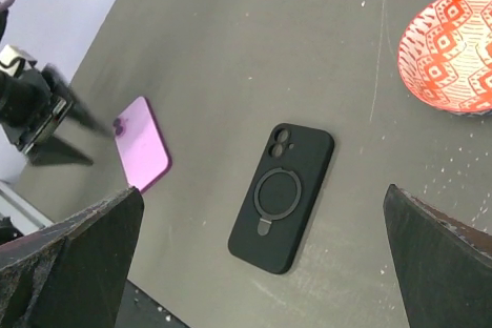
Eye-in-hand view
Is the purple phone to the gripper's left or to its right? left
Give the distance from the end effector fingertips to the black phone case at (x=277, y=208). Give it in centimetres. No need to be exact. 27 cm
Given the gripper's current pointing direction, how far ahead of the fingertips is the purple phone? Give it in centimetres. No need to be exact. 26 cm
